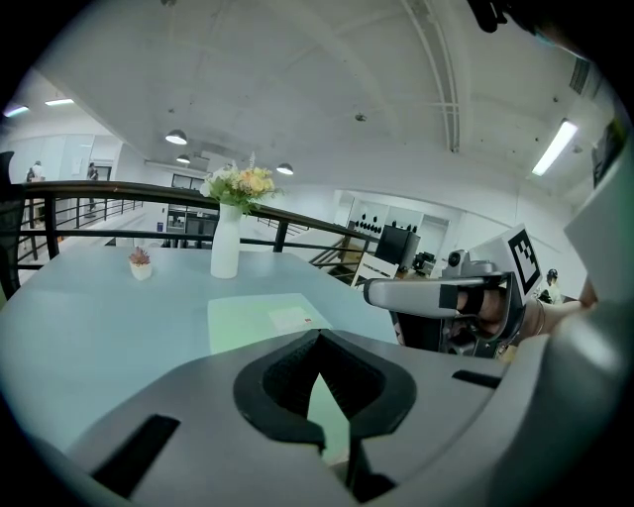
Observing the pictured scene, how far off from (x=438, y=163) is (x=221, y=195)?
4088 millimetres

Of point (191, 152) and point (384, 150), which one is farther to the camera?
point (191, 152)

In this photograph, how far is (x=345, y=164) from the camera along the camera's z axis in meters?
3.74

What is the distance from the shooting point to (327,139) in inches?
135.23

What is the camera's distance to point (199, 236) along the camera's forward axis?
2.236 feet

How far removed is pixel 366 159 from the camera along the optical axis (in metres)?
3.40

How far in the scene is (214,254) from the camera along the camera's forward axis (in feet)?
1.38

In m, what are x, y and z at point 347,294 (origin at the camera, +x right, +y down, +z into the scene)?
(0.129, 0.166, 0.614)

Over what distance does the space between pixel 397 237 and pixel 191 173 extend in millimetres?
6736

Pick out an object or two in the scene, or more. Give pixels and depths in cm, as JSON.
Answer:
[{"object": "green folder", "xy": [259, 318], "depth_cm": 31.5}]

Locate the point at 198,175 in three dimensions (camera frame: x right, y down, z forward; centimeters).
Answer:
(-440.4, -298.9, 434.2)

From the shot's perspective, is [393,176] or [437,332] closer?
[437,332]

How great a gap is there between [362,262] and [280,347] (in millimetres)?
1500

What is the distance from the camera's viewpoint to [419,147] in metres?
2.63

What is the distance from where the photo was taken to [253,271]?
566mm

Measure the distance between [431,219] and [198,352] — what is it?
19.537 ft

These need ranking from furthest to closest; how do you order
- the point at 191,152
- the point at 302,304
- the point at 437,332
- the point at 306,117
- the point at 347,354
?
the point at 191,152, the point at 306,117, the point at 302,304, the point at 437,332, the point at 347,354

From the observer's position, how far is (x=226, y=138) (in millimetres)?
3667
